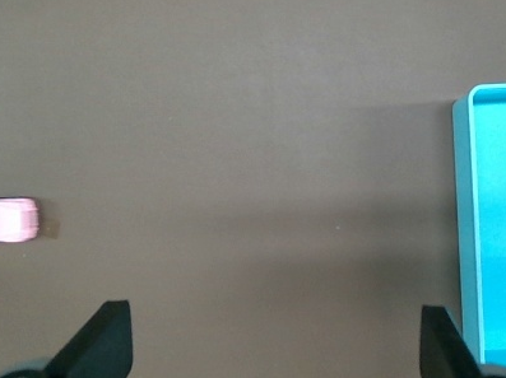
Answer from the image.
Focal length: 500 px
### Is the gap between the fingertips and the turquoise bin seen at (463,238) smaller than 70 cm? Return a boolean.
true

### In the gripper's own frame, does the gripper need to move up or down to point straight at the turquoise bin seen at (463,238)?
down

